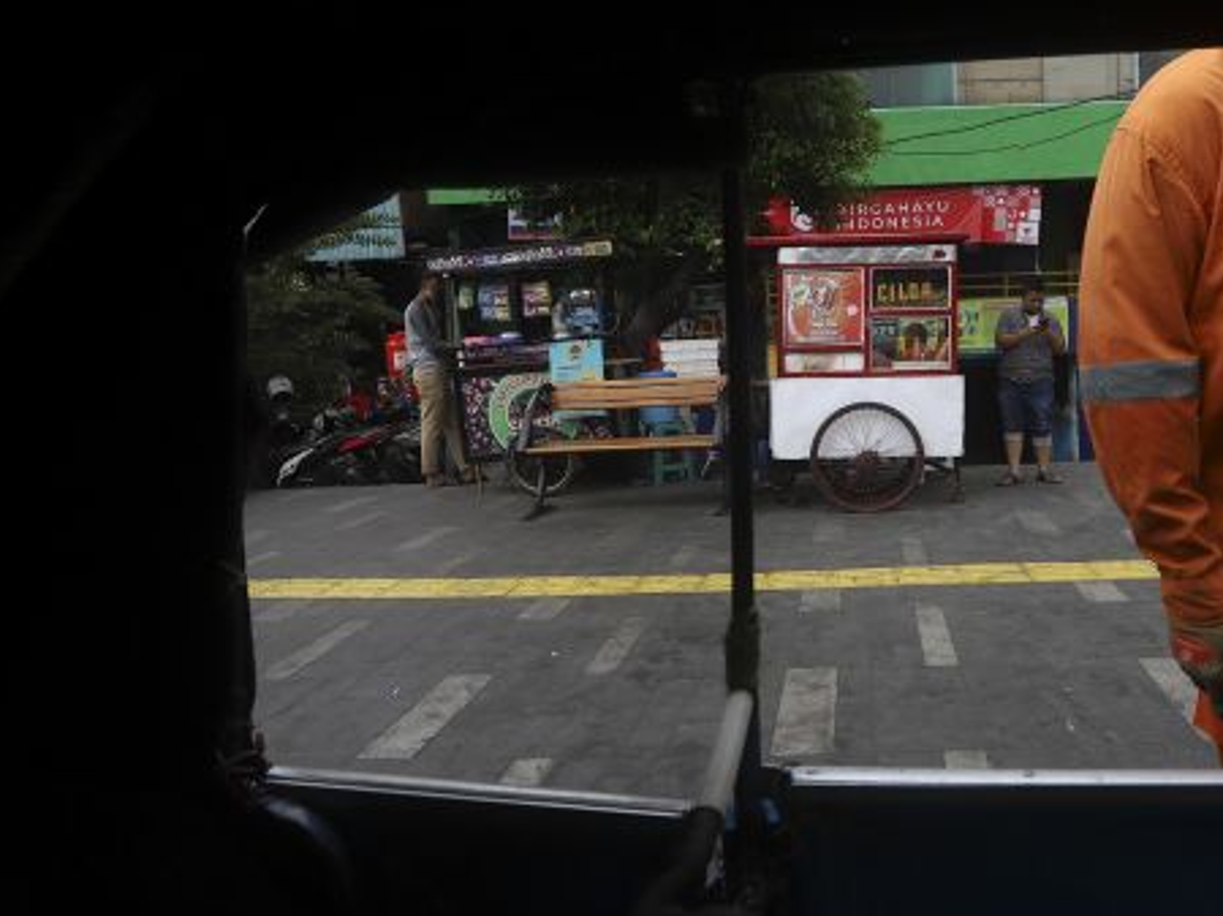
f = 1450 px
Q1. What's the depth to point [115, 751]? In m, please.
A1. In camera coordinates, point [115, 751] has a depth of 1.45 m.

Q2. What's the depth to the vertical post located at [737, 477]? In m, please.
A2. In camera coordinates, the vertical post located at [737, 477] has a depth of 1.59 m.

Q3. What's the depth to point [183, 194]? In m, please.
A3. In camera coordinates, point [183, 194] has a depth of 1.37 m.

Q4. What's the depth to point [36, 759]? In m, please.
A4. In camera coordinates, point [36, 759] has a depth of 1.42 m.

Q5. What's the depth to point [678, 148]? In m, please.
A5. In camera coordinates, point [678, 148] has a depth of 1.43 m.

